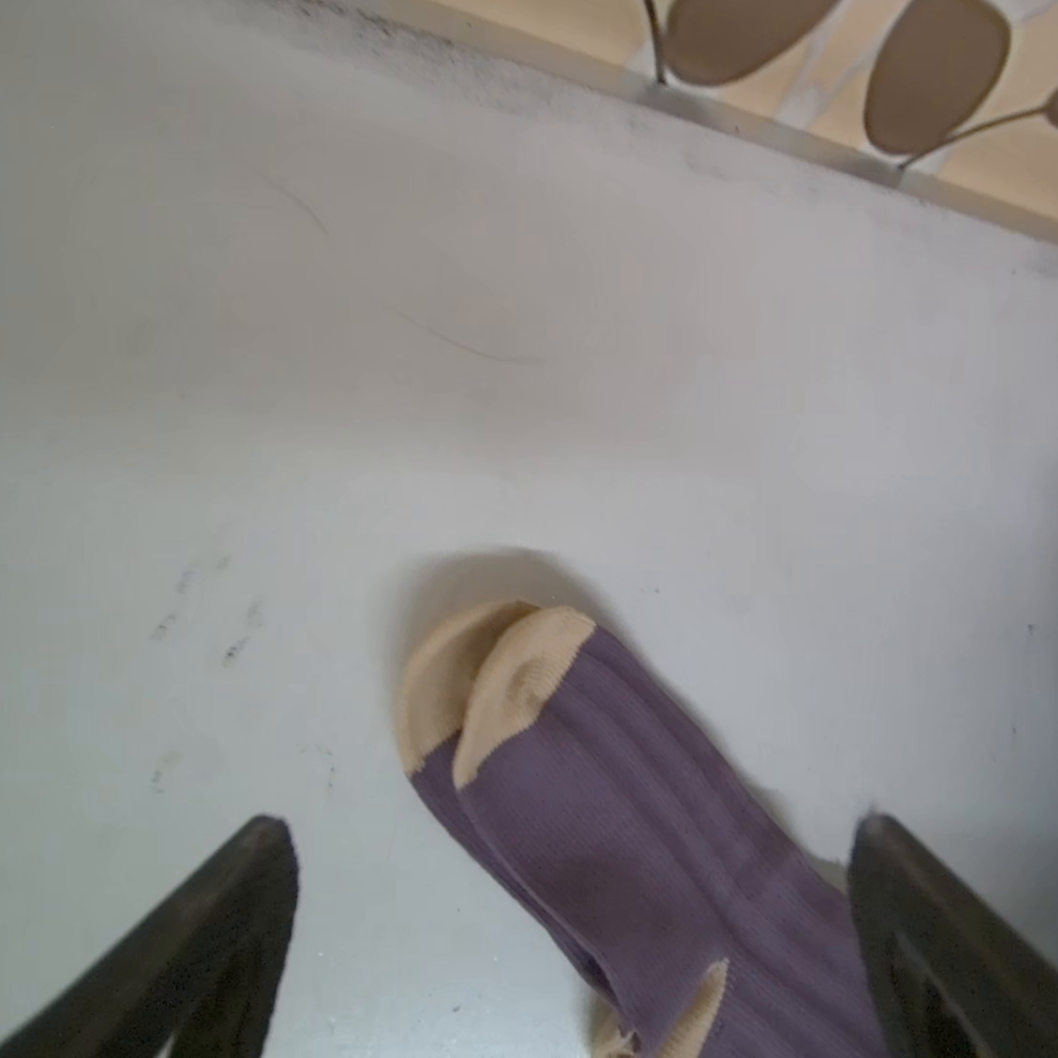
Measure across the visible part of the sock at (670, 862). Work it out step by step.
Real span ≈ 8.6 cm
Opposite edges: (578, 943), (749, 794)
Apparent span = √((749 - 578)² + (943 - 794)²) = 227 px
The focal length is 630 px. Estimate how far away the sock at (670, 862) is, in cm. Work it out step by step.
Distance = focal length × real span / apparent span = 630 × 8.6 / 227 = 23.9 cm
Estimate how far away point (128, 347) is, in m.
0.235
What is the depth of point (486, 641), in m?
0.243
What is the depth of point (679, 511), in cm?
28.1
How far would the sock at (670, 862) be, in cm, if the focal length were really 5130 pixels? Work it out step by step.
Distance = focal length × real span / apparent span = 5130 × 8.6 / 227 = 194.4 cm
